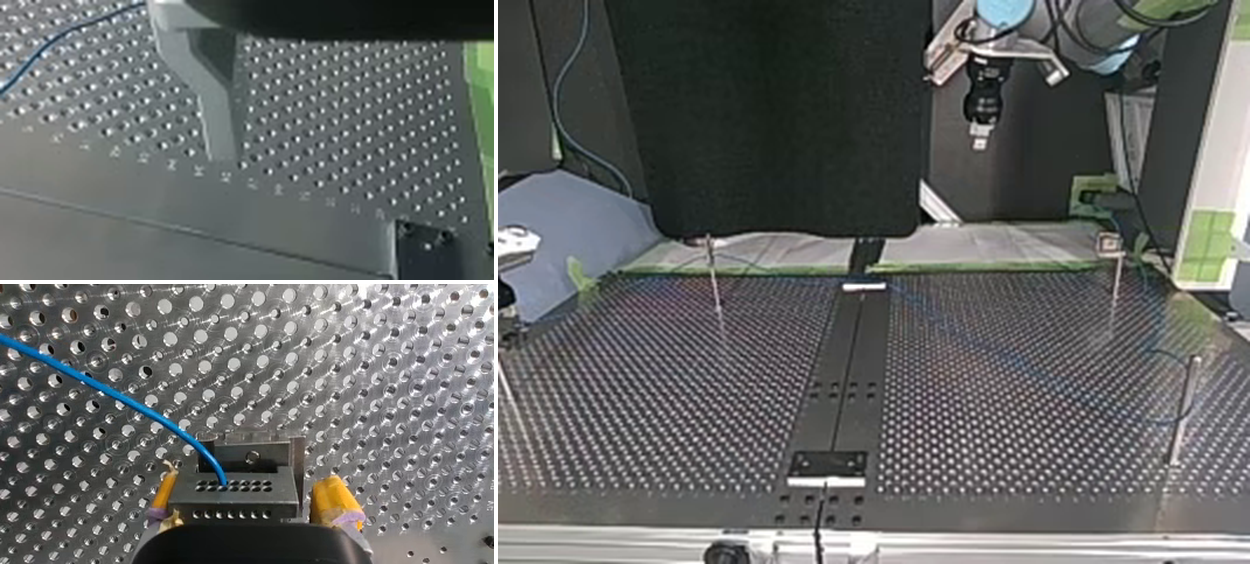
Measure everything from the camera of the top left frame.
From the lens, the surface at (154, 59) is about 68 cm away.
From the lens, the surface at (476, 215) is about 65 cm away.
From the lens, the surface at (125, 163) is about 59 cm away.
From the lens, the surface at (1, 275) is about 51 cm away.
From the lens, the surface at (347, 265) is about 59 cm away.
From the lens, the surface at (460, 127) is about 72 cm away.
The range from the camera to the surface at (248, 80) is 68 cm.
